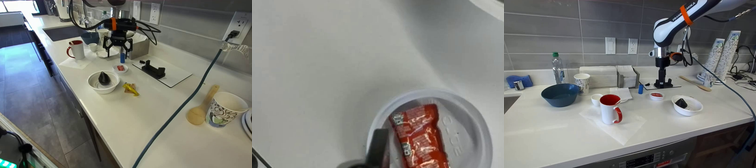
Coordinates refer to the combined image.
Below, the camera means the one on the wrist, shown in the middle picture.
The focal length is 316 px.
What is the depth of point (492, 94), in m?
0.250
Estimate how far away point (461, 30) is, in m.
0.241
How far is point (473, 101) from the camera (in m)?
0.249
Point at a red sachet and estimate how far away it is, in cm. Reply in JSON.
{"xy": [423, 150], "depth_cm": 23.2}
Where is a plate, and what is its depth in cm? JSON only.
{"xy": [471, 158], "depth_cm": 24.0}
